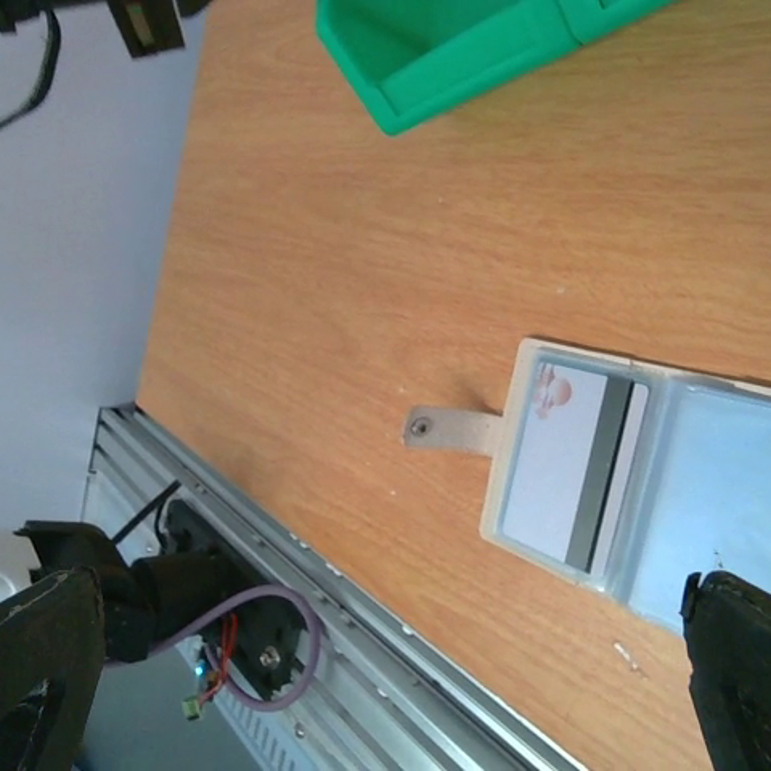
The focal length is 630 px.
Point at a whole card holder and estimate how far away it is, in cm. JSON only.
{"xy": [643, 474], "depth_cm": 25.8}
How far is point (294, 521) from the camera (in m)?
0.443
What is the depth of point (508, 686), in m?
0.308
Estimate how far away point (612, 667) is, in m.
0.271
